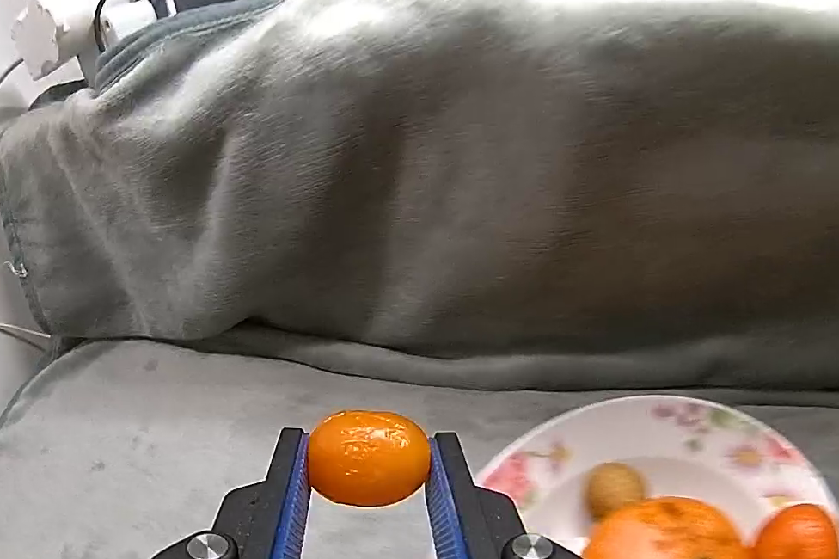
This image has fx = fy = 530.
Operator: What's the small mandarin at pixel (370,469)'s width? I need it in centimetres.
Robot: 2.7 cm
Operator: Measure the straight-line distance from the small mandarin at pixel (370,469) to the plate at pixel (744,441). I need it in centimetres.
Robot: 18.4 cm
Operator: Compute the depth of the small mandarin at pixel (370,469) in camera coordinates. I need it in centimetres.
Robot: 10.8 cm
